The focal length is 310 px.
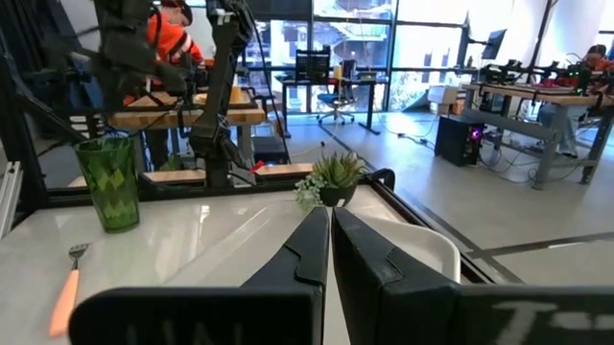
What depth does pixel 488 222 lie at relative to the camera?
219.9 centimetres

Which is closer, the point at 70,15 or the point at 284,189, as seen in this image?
the point at 284,189

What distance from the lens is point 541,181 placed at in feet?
8.988

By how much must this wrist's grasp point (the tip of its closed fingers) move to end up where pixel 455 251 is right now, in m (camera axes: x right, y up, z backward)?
(0.225, -0.110, -0.375)

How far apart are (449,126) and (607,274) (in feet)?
6.425

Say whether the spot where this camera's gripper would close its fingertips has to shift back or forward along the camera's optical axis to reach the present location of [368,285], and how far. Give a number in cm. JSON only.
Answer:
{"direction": "back", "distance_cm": 4.5}

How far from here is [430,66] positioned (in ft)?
16.777

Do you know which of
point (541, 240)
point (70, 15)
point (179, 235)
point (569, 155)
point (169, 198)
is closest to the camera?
point (179, 235)

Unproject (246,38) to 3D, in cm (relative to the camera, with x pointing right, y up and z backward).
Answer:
(-13.1, 29.4, -69.8)

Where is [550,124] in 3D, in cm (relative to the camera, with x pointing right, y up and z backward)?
(226.4, 41.9, -283.7)

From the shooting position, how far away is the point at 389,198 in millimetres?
679

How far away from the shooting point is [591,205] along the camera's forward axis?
2470mm

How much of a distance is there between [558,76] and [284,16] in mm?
3351

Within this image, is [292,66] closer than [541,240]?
No

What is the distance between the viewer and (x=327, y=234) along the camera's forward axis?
0.273 ft

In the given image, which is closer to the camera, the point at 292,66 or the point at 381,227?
the point at 381,227

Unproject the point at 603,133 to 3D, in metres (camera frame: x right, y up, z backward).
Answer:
(2.832, 0.339, -2.915)

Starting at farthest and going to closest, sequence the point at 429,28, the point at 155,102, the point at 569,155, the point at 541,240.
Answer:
the point at 429,28, the point at 569,155, the point at 541,240, the point at 155,102

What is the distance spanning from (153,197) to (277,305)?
712 millimetres

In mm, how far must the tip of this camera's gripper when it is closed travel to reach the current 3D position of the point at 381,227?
480

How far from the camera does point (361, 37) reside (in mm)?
4735

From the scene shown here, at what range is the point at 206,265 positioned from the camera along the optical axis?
45.5cm

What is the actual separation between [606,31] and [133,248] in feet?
14.913

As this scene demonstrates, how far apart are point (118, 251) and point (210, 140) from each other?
0.866 feet

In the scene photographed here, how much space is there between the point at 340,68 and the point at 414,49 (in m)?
1.555

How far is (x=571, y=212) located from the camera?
2.350 m

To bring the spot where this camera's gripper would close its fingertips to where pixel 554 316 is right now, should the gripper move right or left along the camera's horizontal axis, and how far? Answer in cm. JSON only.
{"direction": "right", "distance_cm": 1.8}
